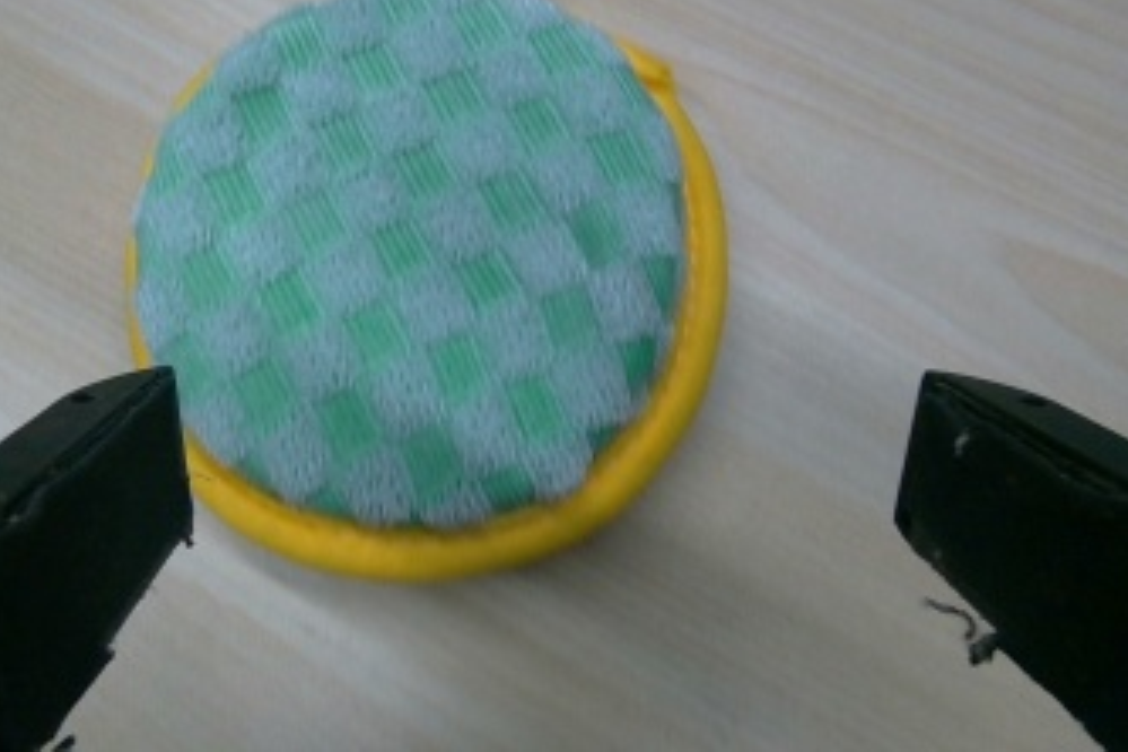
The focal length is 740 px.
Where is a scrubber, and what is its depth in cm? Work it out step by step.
Location: (431, 259)
Edge pixels: (332, 2), (528, 558)
Size in pixels = sqrt((528 - 332)^2 + (558 - 2)^2) = 590 px
True size ≈ 10.9 cm
Distance = focal length * true size / size in pixels = 740 * 10.9 / 590 = 13.7 cm
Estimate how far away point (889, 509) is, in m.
0.146
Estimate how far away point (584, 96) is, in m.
0.132
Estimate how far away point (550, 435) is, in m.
0.123
